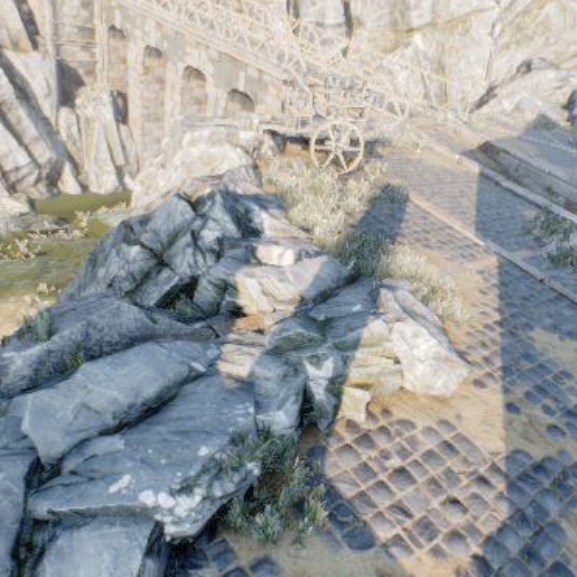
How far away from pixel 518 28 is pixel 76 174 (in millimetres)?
27840

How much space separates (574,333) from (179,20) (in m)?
21.7

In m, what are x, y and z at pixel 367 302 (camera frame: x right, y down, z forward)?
(1.07, 0.20, 6.42)

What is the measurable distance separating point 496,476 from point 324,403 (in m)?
1.94

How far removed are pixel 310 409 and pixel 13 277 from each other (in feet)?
52.4

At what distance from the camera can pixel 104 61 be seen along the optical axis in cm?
2790

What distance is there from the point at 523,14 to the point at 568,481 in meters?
35.3

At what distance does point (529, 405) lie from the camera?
5766mm

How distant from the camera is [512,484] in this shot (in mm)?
4676

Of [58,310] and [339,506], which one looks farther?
[58,310]

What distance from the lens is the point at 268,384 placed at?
4.98 meters

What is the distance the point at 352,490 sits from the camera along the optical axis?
4.38 meters

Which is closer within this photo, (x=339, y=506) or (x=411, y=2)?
(x=339, y=506)

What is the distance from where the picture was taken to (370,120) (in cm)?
1481

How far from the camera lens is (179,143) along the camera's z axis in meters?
10.2

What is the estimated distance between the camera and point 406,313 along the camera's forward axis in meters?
5.92

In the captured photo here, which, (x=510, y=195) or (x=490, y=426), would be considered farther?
(x=510, y=195)

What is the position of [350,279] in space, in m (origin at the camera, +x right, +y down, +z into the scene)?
(0.94, -0.11, 7.22)

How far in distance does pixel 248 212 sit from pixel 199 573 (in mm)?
5709

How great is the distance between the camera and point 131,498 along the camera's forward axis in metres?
3.64

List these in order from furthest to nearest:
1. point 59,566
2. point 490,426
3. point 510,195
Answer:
point 510,195
point 490,426
point 59,566

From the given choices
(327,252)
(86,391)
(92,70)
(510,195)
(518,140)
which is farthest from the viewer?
(92,70)

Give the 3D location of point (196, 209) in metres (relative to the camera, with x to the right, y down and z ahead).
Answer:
(-1.36, -1.20, 8.25)
